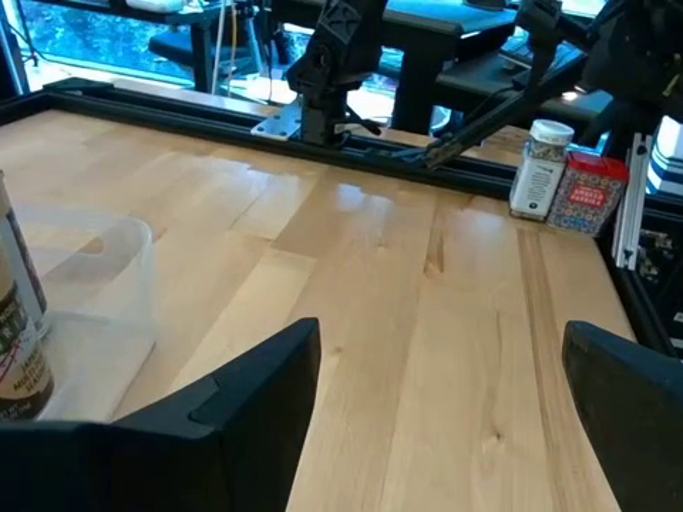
In camera coordinates, the point at (204, 188) has a depth of 509 mm.
The distance from the point at (115, 41) to the point at (204, 188) is 2928 mm.
Along the viewing axis, the point at (115, 41) lies beyond the point at (629, 265) by 2447 mm.
The depth of the point at (51, 289) is 360 mm.
The distance of the point at (202, 121) from the point at (51, 289) is about 341 mm.
The range from the camera to the point at (202, 121) is 632 mm.
The point at (73, 26) sits 2900 mm from the camera.
The picture puts the point at (399, 434) at a depth of 277 mm.
